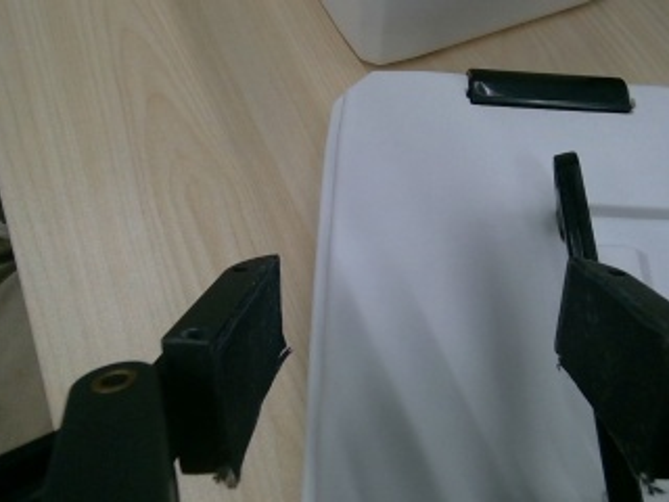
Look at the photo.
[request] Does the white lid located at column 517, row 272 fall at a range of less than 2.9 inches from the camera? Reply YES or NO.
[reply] NO
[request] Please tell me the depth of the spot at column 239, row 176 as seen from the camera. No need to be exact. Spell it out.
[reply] eight inches
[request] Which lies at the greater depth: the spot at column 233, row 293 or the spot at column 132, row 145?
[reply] the spot at column 132, row 145
